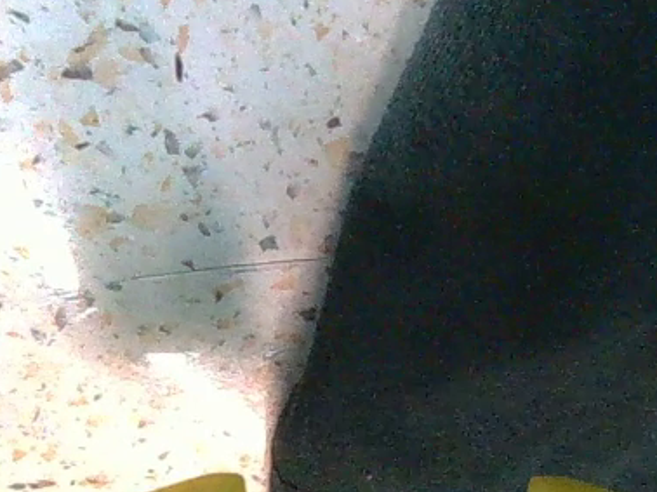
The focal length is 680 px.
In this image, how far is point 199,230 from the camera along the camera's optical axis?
9.8cm

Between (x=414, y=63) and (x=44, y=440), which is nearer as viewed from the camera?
(x=414, y=63)

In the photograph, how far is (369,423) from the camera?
116 mm

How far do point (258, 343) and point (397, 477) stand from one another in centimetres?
3.9

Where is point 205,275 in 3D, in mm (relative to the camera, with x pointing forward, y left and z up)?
(101, 18, -4)

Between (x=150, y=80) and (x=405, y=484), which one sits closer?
(x=150, y=80)

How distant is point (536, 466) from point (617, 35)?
0.081m

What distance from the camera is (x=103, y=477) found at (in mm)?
117

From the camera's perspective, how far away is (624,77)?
0.299ft

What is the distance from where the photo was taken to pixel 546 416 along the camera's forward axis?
0.120m

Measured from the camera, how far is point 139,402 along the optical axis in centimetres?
11.0

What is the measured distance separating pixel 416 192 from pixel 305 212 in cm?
1.6

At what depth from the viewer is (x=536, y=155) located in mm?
95

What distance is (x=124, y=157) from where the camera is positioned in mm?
91

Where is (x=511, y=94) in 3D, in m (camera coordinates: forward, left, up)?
(0.090, -0.025, 0.020)

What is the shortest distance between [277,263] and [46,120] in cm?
3.6

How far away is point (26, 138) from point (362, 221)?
46 millimetres

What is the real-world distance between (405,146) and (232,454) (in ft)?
0.204

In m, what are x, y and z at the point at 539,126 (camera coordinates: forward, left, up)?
(0.093, -0.030, 0.017)

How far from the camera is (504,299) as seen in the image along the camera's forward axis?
106 mm
